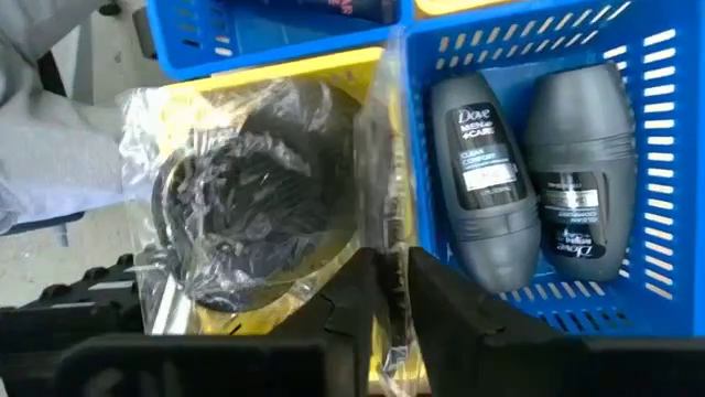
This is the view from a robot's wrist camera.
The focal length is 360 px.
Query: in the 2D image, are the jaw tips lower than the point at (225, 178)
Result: yes
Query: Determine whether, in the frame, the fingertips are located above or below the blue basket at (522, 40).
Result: below
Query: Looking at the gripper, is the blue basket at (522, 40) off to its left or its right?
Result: right
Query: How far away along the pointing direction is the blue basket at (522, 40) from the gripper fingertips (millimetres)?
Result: 81 millimeters
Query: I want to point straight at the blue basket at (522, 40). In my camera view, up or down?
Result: up
